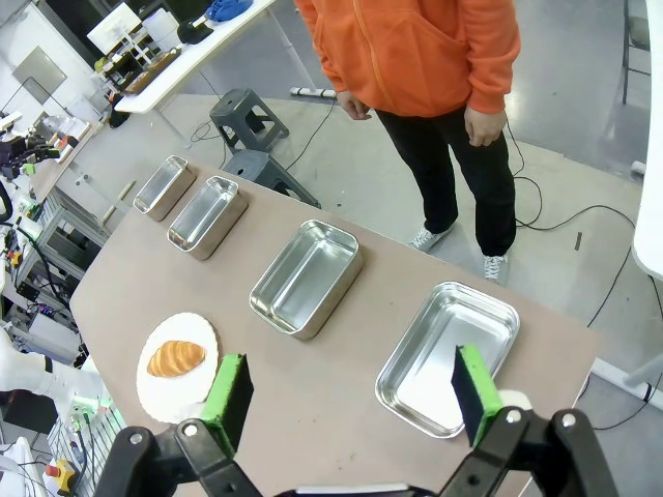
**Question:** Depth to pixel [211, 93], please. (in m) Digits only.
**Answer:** 3.312

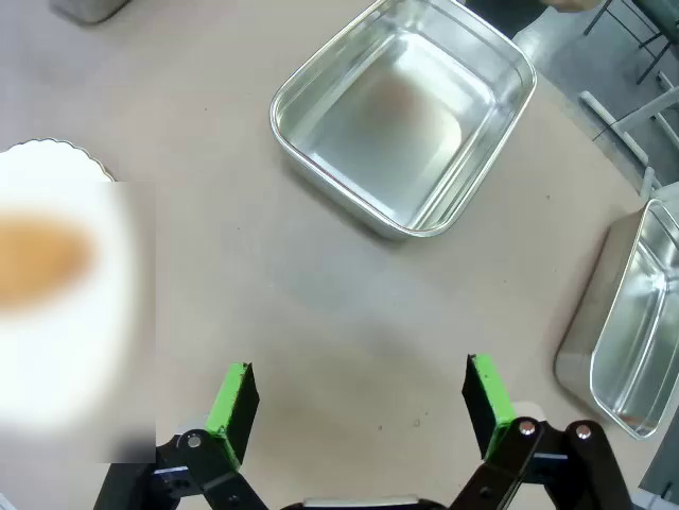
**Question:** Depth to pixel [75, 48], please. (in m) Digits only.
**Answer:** 0.247

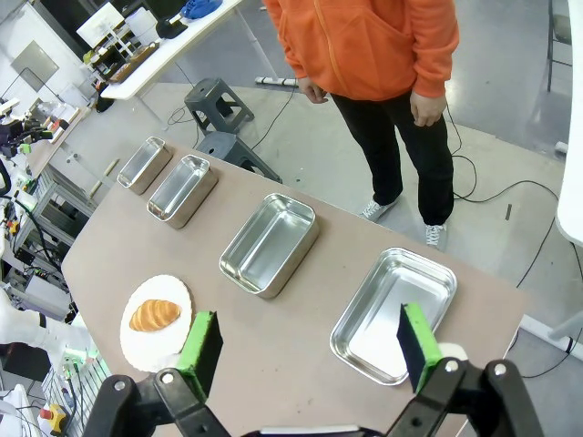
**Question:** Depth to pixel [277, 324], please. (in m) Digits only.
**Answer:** 0.547

